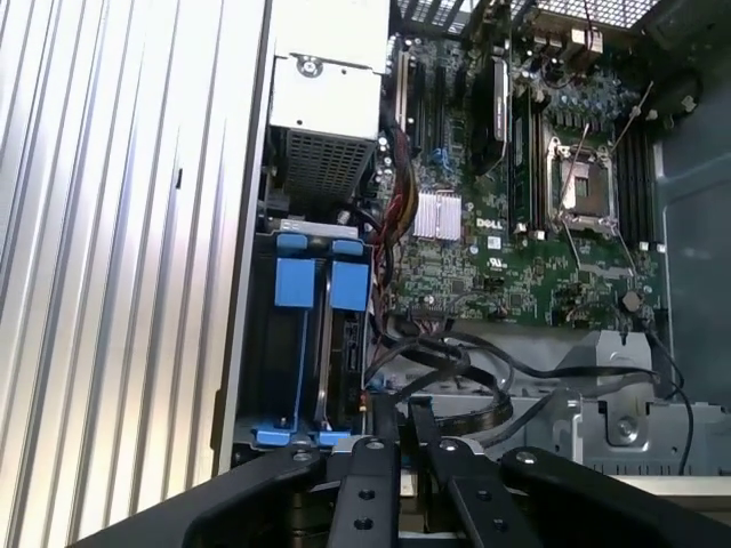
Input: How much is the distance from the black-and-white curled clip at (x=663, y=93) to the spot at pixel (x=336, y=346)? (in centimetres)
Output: No black-and-white curled clip in view, so I can't say.
Input: Could you figure out which of the grey power-supply box and the spot at pixel (x=147, y=291) is farther away?
Output: The spot at pixel (x=147, y=291), by depth.
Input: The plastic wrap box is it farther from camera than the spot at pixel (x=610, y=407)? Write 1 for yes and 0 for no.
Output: I can't tell, because I don't see any plastic wrap box.
Input: Measure the spot at pixel (x=243, y=230) to the spot at pixel (x=26, y=378), straight line. (in centimetres)
Output: Approximately 24.3 cm.
